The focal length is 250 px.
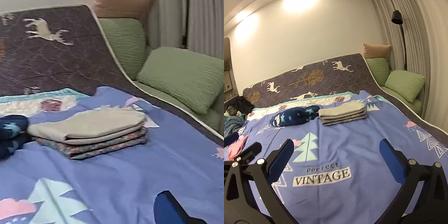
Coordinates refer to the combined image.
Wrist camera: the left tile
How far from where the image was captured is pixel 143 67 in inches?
58.25

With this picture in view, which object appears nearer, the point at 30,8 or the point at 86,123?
the point at 86,123

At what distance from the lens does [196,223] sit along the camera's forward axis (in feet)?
0.275

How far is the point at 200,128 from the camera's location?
0.855 meters

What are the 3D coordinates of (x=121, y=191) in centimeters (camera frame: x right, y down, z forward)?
(1.9, 12.7, 38.5)

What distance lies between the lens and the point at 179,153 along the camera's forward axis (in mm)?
552

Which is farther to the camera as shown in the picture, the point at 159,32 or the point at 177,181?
the point at 159,32

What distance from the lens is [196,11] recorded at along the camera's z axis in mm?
1300

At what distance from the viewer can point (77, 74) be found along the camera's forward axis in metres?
1.210

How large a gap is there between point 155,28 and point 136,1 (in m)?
0.238

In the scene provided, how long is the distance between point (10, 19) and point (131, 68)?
2.555ft

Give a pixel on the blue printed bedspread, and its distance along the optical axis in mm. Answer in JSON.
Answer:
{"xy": [97, 184], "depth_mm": 396}

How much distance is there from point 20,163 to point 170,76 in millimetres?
998

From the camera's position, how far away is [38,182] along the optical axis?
390 millimetres

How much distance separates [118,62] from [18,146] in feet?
3.426

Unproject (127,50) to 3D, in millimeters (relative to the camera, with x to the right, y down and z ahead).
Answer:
(102, -374, 1485)

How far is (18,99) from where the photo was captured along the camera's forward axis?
3.126 feet

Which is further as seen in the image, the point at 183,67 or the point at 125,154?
the point at 183,67
